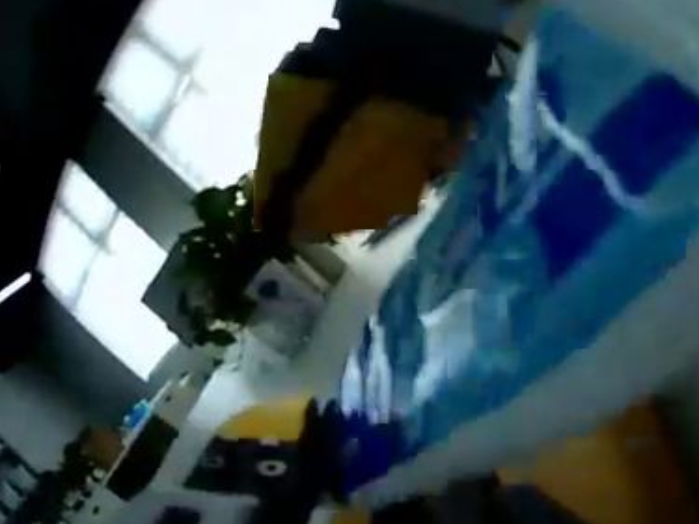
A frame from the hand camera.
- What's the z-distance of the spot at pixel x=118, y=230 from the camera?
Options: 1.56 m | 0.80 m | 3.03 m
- 3.03 m
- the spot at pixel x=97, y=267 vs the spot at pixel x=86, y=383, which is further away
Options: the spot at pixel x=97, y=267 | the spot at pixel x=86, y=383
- the spot at pixel x=86, y=383
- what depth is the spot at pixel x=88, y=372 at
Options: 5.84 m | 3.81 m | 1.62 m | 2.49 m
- 3.81 m
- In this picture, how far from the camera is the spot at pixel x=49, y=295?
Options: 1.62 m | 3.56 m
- 3.56 m
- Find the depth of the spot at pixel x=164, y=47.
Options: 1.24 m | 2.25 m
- 2.25 m
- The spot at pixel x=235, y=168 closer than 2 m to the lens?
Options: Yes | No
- No
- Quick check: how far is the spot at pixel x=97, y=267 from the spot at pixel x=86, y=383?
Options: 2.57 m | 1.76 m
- 1.76 m
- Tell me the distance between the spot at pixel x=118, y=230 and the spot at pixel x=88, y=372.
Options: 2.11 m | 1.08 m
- 2.11 m
